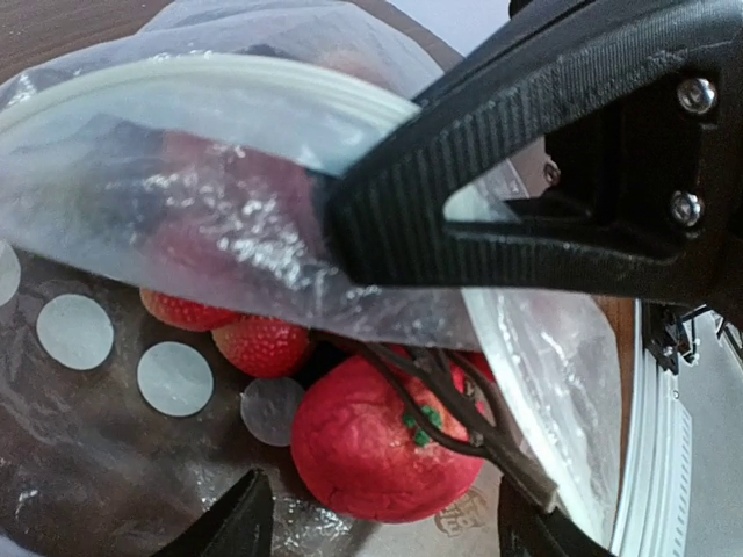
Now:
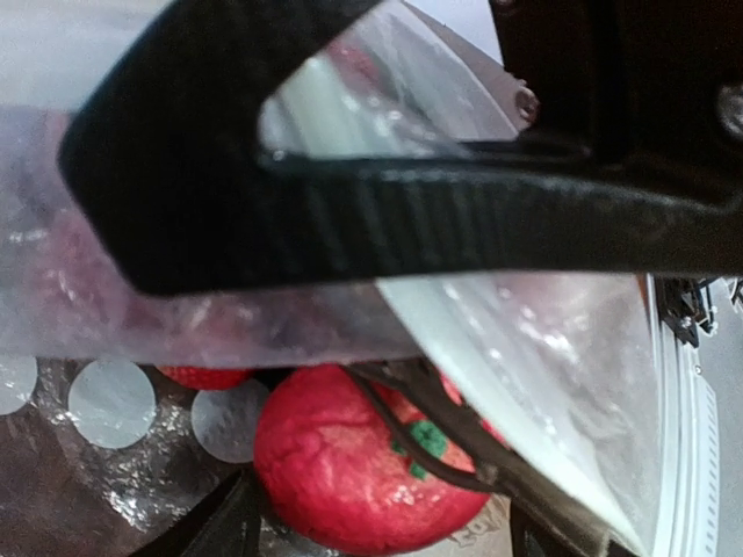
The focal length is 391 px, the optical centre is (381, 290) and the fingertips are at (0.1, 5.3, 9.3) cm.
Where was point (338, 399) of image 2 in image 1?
[367, 386]
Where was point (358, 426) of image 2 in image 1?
[379, 405]
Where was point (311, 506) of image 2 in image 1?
[338, 463]
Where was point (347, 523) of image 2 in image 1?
[364, 478]
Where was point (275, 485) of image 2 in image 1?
[311, 452]
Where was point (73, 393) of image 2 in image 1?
[143, 364]
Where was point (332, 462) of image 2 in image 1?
[359, 428]
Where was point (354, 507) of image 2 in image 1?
[371, 463]
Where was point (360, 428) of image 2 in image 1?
[380, 406]
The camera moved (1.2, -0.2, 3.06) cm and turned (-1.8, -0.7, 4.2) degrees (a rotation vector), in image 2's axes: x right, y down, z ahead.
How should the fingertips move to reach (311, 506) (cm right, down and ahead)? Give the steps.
In image 1: (338, 463)
Lens distortion: too large to triangulate
Depth by eye ≈ 7.9 cm
Right of the camera ≈ -1.6 cm
Down from the camera ≈ 4.9 cm
Offset = (right, down, depth) - fingertips = (-1.6, 4.9, 7.9) - (0.1, 5.3, 9.3) = (-1.7, -0.4, -1.4) cm
Between the fingers? yes
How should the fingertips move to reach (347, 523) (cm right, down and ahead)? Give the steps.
In image 1: (364, 478)
Lens distortion: too large to triangulate
Depth by eye ≈ 7.8 cm
Right of the camera ≈ -0.8 cm
Down from the camera ≈ 5.3 cm
Offset = (right, down, depth) - fingertips = (-0.8, 5.3, 7.8) - (0.1, 5.3, 9.3) = (-0.9, 0.0, -1.5) cm
Between the fingers? yes
